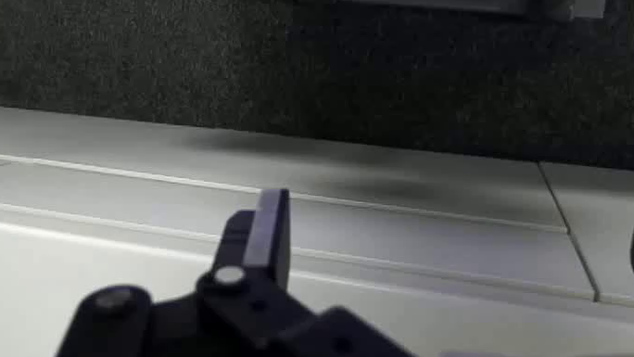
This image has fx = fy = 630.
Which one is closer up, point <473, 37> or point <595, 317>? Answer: Point <595, 317> is closest.
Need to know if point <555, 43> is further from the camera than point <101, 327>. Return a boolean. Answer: True
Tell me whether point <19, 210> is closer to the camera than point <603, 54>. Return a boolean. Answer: True
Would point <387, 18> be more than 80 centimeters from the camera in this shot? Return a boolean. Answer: True
